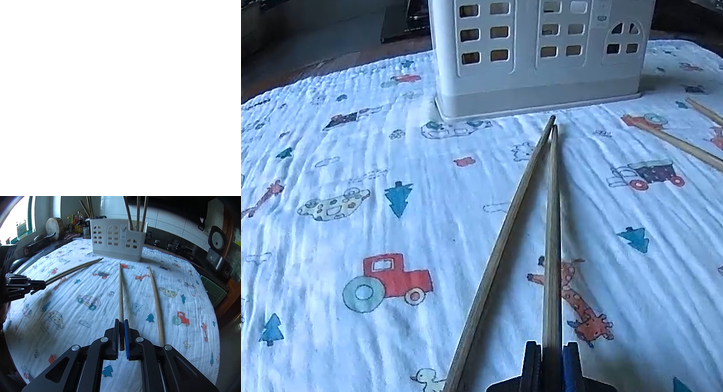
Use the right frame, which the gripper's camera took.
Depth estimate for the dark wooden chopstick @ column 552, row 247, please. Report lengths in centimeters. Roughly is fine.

16 cm

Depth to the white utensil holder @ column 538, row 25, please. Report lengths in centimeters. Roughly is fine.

26 cm

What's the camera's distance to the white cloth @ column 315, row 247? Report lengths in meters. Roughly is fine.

0.19 m

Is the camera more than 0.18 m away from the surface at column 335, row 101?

yes

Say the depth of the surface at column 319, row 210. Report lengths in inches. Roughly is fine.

9 in

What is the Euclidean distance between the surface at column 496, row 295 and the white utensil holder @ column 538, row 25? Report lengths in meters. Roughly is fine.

0.20 m

